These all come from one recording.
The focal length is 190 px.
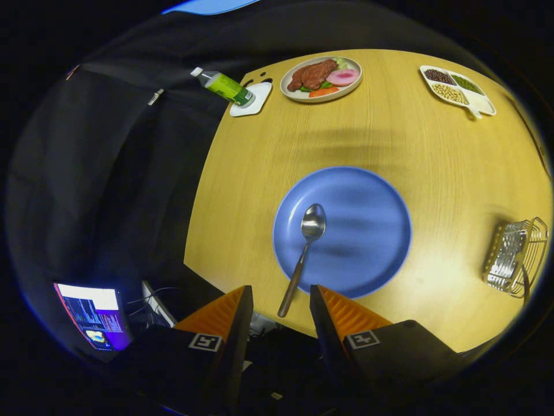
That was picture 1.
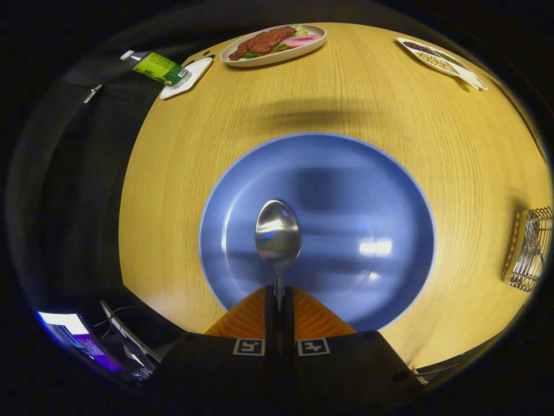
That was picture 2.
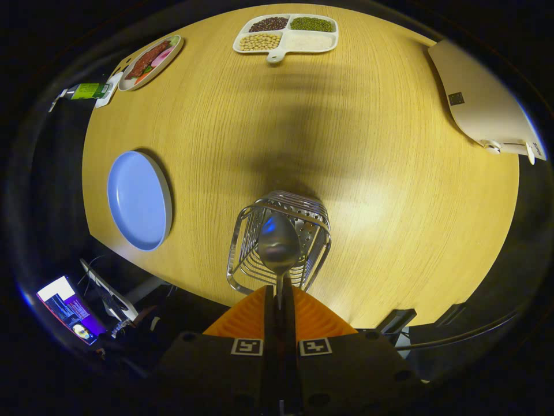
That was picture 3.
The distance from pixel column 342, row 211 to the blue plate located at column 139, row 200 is 36.0 centimetres.
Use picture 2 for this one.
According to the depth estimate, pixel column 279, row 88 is 20.7 centimetres from the camera.
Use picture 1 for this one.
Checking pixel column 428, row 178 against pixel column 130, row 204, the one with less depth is pixel column 428, row 178.
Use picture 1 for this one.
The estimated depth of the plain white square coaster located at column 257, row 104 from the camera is 44.7 centimetres.
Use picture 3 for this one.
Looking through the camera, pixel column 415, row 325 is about 24.1 centimetres away.
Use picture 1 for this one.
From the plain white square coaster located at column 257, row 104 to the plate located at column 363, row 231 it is 45.2 centimetres.
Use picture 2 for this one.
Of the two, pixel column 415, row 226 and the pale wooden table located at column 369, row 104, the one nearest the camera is pixel column 415, row 226.
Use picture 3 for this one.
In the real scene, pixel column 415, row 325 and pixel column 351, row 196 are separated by 36.6 centimetres, point to point.
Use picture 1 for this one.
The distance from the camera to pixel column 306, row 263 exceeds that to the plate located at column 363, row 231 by 4.0 centimetres.
